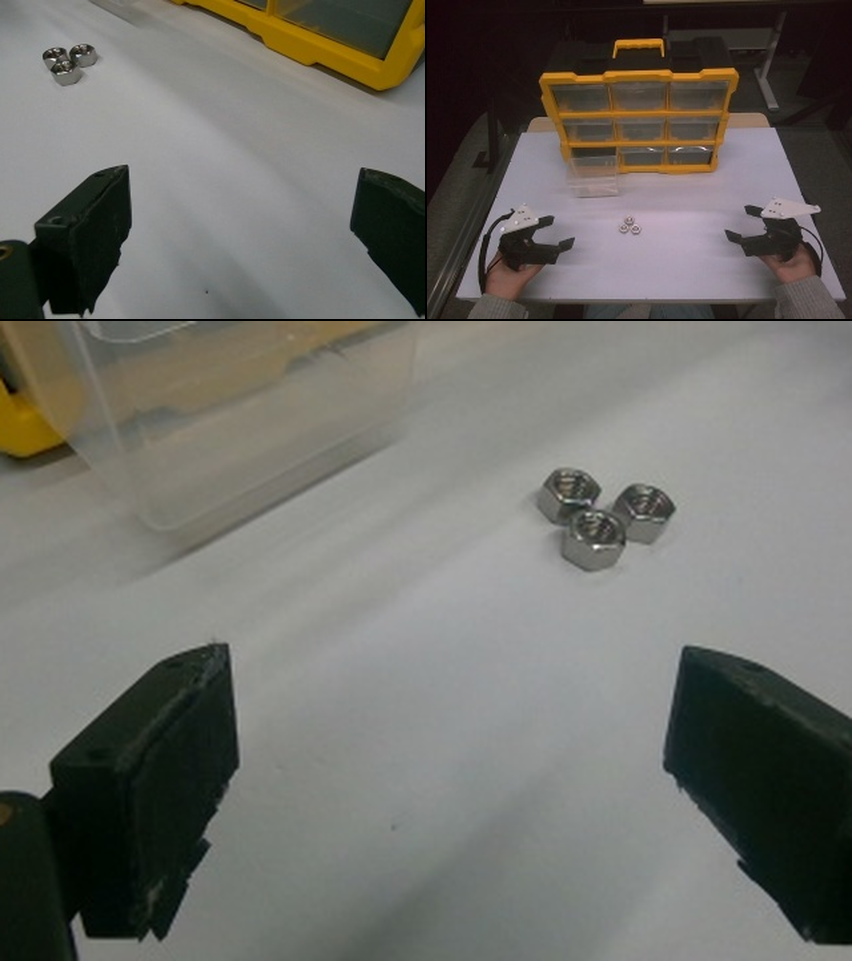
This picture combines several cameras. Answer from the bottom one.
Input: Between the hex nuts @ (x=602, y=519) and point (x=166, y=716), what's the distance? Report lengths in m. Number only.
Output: 0.196
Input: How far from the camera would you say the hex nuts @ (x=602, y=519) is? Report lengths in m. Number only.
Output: 0.228
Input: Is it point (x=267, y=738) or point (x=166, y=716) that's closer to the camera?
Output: point (x=166, y=716)
